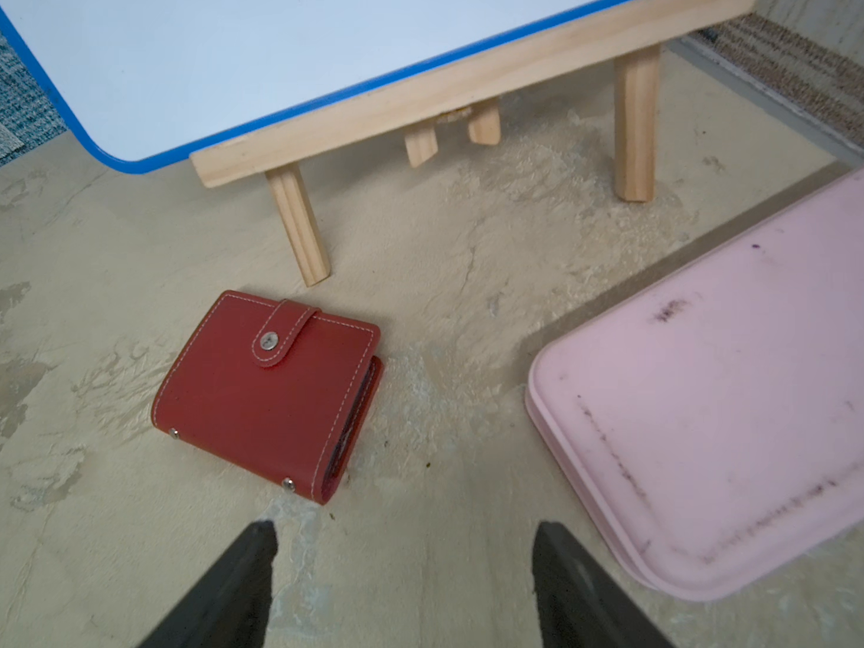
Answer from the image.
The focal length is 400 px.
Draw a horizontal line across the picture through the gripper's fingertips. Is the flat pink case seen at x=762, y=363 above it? Yes.
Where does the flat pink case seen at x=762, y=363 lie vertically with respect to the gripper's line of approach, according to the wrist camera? I'd say 0.5 inches up.
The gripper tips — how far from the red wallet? About 4.8 inches.
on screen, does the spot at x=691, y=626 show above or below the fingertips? The spot at x=691, y=626 appears below the fingertips in the photo.
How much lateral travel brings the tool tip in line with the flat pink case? Close to 4.9 inches right.
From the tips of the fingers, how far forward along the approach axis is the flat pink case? It's 2.3 inches.
